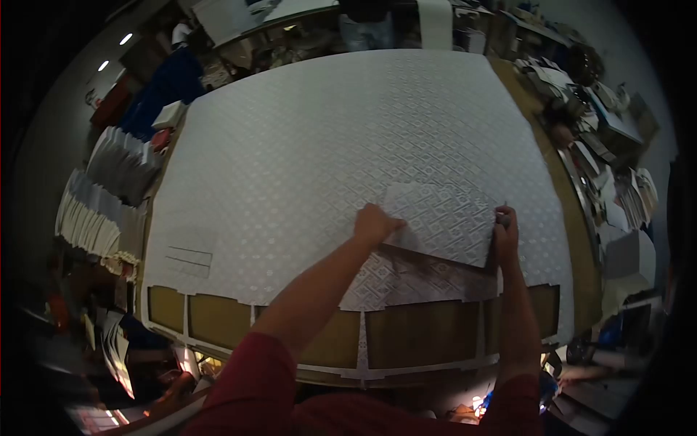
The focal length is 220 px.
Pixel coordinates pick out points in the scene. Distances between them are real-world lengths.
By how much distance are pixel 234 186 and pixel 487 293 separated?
2.541 ft

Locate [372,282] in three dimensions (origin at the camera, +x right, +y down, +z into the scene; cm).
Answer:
(6.1, 15.7, 47.9)

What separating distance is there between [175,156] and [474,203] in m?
1.175

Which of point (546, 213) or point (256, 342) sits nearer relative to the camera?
point (256, 342)

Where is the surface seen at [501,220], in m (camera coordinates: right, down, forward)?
(0.349, 0.019, 0.407)

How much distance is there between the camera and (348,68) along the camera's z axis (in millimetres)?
737

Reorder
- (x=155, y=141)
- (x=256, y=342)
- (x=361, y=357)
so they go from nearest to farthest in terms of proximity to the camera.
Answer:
(x=256, y=342), (x=361, y=357), (x=155, y=141)

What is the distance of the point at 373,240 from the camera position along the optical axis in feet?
1.282

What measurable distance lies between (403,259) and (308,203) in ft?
0.910

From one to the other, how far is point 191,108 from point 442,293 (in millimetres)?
1373

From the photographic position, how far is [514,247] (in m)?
0.363

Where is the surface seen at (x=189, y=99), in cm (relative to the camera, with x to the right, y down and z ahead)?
(-193.3, -139.6, 199.4)

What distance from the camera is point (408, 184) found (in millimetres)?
532

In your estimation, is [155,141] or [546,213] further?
[155,141]

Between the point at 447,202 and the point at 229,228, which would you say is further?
the point at 229,228

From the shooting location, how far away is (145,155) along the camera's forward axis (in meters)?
0.730

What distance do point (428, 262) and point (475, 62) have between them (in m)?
0.910

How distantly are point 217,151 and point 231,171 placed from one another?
6.05 inches

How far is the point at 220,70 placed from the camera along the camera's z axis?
3.161 metres

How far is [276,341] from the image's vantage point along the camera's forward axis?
0.226m

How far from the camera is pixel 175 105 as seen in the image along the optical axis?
90.8 centimetres

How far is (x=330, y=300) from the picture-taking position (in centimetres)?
31.7

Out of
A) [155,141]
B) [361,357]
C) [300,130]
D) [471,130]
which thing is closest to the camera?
[361,357]
